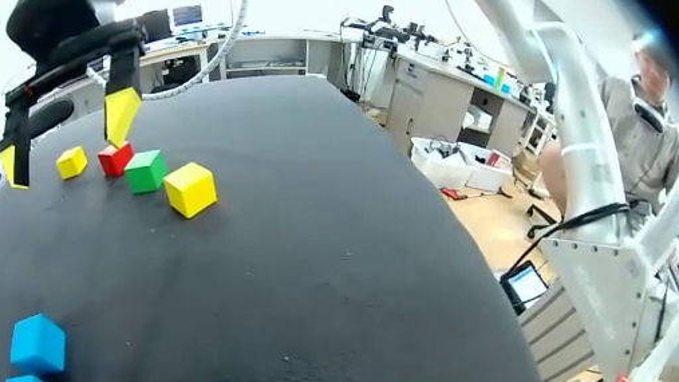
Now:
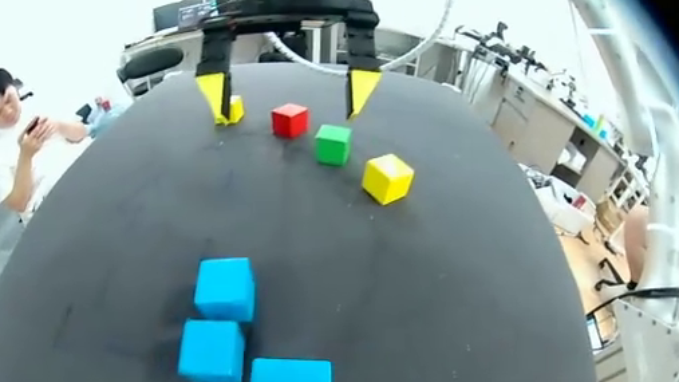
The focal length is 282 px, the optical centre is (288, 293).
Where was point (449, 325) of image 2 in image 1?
[256, 333]
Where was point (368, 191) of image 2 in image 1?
[176, 208]
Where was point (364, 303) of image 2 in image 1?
[155, 331]
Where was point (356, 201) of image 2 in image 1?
[162, 223]
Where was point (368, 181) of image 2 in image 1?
[172, 198]
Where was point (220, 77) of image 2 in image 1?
[12, 149]
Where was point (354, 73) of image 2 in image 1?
[108, 99]
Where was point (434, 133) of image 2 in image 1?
[273, 125]
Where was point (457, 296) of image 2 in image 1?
[269, 297]
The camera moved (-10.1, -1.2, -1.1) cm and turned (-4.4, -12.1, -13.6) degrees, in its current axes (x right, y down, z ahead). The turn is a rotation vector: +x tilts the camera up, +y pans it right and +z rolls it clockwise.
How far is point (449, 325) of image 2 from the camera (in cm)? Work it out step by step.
Match in image 1: (256, 333)
Lens distortion: too large to triangulate
Depth by eye ≈ 17.5 cm
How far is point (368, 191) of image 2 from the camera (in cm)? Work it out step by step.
Match in image 1: (176, 208)
Lens distortion: too large to triangulate
Depth by eye ≈ 23.6 cm
